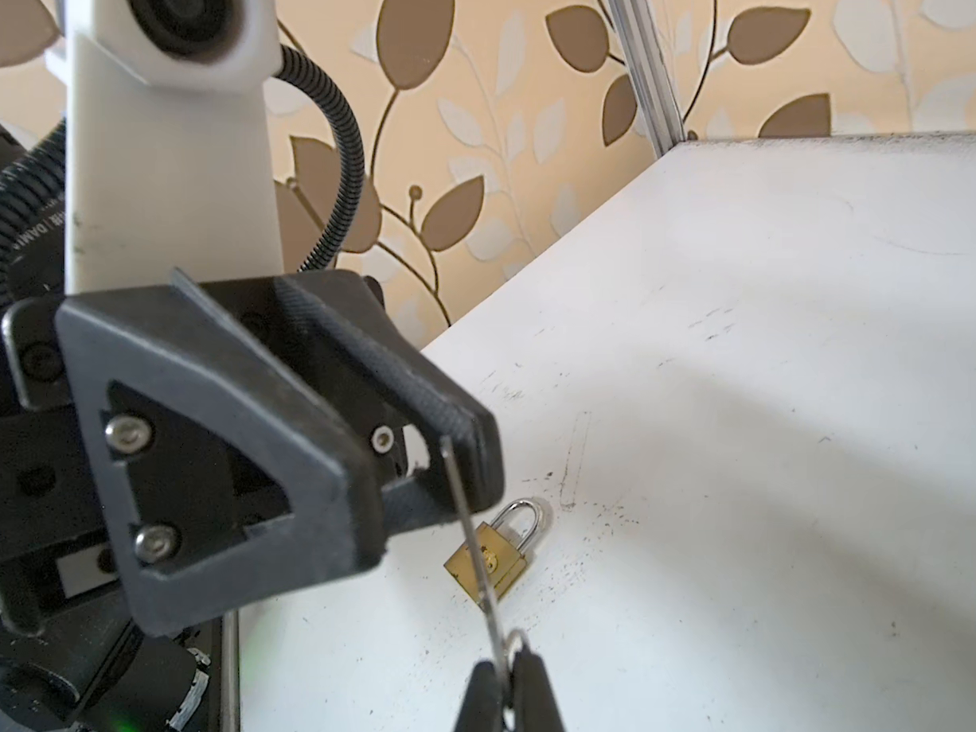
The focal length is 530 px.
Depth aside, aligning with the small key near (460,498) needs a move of 0.006 m left and 0.032 m up.
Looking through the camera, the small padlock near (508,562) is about 0.339 m away.
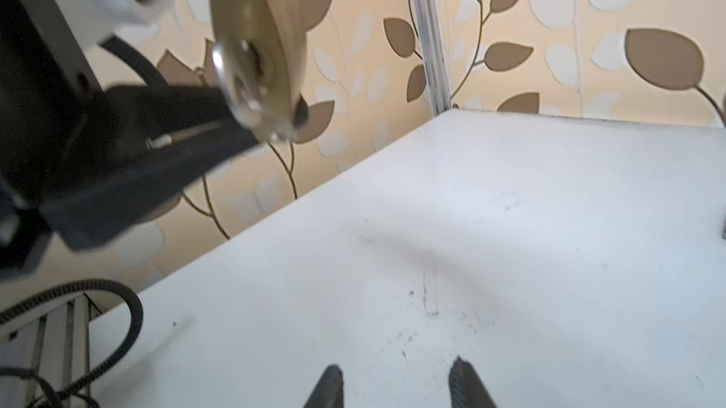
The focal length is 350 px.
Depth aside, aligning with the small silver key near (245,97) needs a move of 0.041 m left and 0.064 m up.
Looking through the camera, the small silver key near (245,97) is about 0.097 m away.
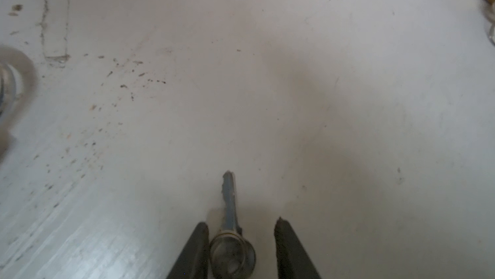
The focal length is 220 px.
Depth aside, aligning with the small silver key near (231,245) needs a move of 0.004 m left and 0.006 m down.
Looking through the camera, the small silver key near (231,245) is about 0.097 m away.
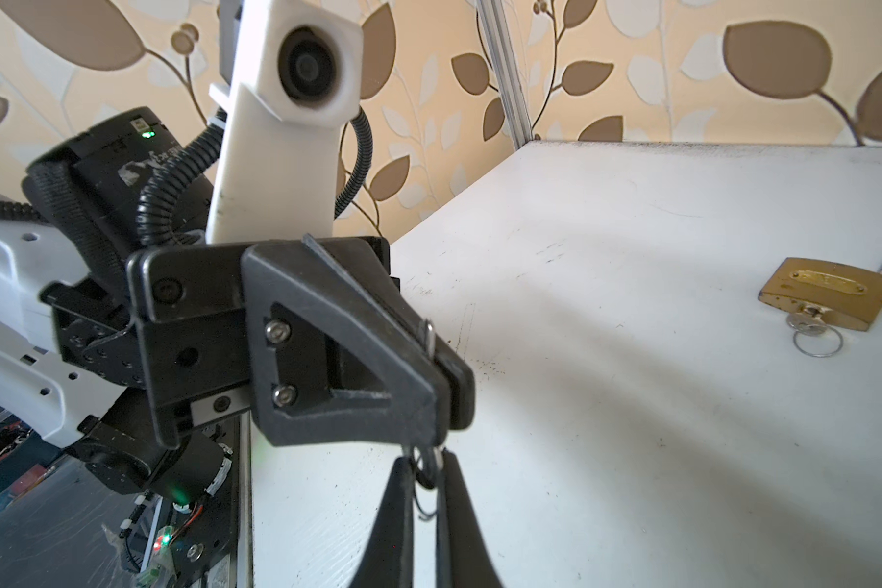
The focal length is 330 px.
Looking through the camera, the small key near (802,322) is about 0.244 m away.
